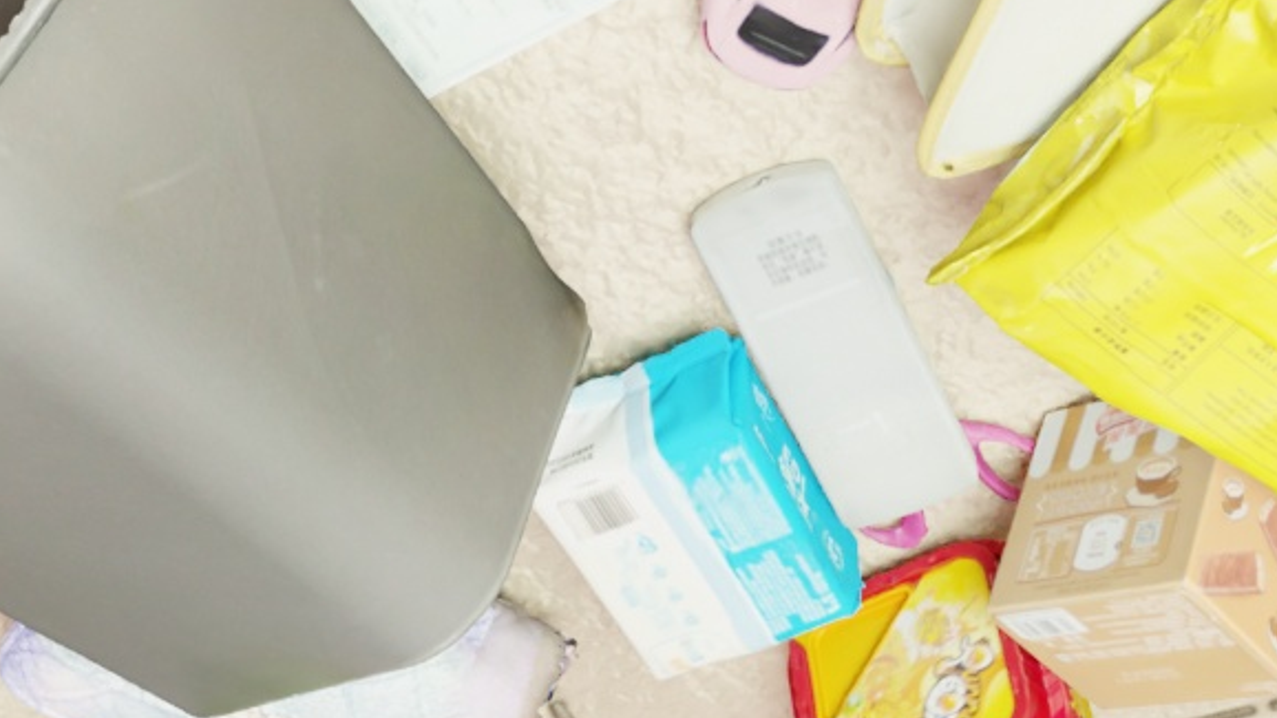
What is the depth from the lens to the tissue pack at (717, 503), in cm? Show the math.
Edges: (607, 374), (766, 649)
Real size across the line of sight ≈ 12.2 cm
Apparent size = √((766 - 607)² + (649 - 374)²) = 318 px
Focal length ≈ 2030 px
Distance from the camera = focal length · real size / apparent size = 2030 · 12.2 / 318 = 77.9 cm
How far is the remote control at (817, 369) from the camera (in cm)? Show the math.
Edges: (749, 177), (918, 513)
Real size across the line of sight ≈ 14.0 cm
Apparent size = √((918 - 749)² + (513 - 177)²) = 376 px
Distance from the camera = focal length · real size / apparent size = 2030 · 14.0 / 376 = 75.6 cm
